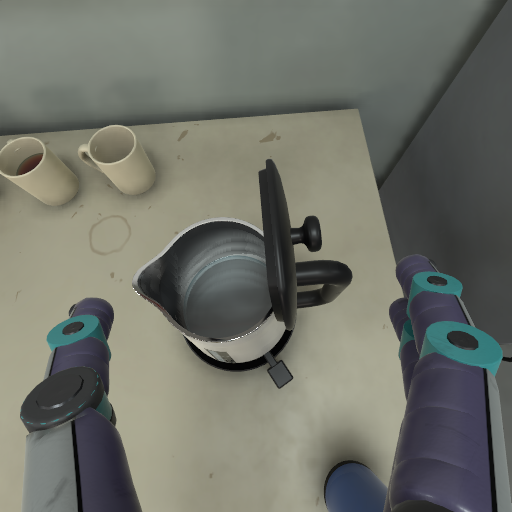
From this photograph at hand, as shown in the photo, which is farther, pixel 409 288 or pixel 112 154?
pixel 112 154

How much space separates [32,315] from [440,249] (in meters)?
0.758

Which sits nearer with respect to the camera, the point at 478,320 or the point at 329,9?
the point at 329,9

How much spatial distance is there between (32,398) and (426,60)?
0.710 metres

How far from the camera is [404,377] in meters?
0.089

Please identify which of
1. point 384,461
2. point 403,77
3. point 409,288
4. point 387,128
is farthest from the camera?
point 387,128

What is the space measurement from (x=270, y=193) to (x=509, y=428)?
1482mm

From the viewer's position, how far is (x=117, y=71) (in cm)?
51.1

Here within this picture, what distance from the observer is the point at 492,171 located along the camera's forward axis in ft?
1.465

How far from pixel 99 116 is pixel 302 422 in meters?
0.682

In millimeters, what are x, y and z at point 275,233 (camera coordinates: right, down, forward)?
(11, -13, 162)

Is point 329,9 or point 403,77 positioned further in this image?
point 403,77

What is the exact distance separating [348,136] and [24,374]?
27.38 inches

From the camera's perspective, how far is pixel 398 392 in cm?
41.9

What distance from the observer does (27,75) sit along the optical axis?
50.7cm

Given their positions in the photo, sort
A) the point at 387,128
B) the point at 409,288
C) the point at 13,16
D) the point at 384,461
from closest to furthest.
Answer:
the point at 409,288
the point at 384,461
the point at 13,16
the point at 387,128

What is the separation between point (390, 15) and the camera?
0.456m

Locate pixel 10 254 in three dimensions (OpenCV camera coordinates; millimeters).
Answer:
(-434, -3, 510)

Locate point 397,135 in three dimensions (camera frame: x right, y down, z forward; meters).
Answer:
(0.349, -0.297, 0.713)

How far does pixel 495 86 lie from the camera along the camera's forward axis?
0.430 m

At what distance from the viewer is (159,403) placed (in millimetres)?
423

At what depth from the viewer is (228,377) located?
433 millimetres

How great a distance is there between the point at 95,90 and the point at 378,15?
1.663 feet
